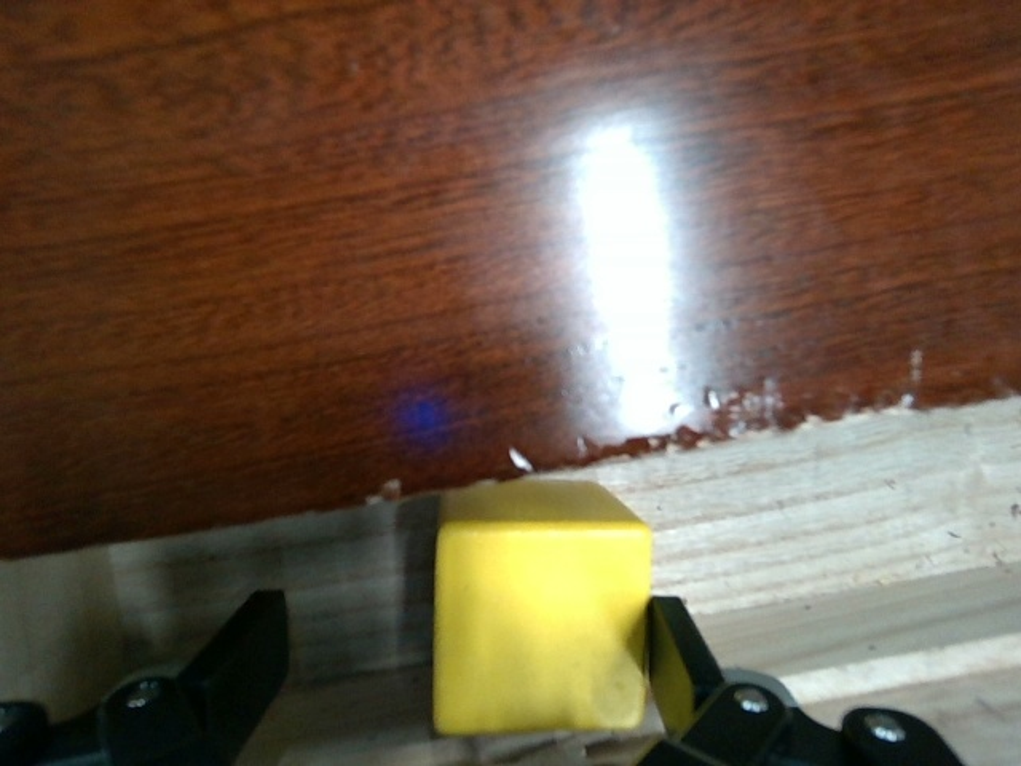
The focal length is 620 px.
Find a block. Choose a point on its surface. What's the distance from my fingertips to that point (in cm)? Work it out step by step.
Where the fingertips would meet: at (473, 610), depth ≈ 16.4 cm
Block: at (544, 562), depth ≈ 13.9 cm
Ahead = object depth − fingertip depth = 13.9 − 16.4 = -2.5 cm
Right of the fingertips ≈ 1.8 cm
Down from the fingertips ≈ -2.0 cm
Distance = √(ahead² + right² + down²) = √((-2.5)² + 1.8² + (-2.0)²) = 3.7 cm
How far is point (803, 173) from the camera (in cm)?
10.4
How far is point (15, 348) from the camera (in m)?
0.093
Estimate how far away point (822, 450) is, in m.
0.199
